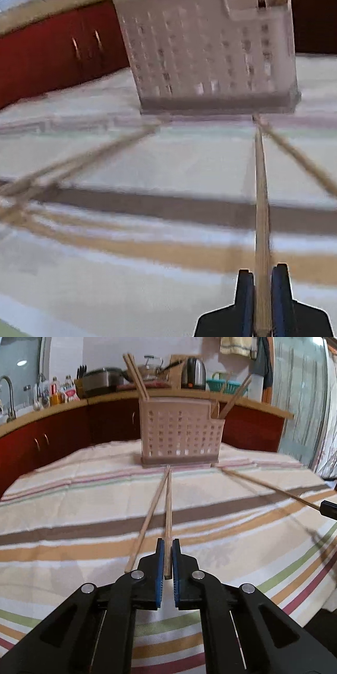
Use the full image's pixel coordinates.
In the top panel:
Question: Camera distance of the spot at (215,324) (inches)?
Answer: About 3.3 inches.

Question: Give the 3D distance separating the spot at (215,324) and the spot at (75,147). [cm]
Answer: About 35.0 centimetres.

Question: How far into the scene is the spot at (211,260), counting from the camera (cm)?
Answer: About 20.8 centimetres.

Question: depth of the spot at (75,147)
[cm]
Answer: About 40.9 centimetres.

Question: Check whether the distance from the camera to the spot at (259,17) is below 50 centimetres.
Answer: Yes.

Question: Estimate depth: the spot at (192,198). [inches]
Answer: About 10.5 inches.

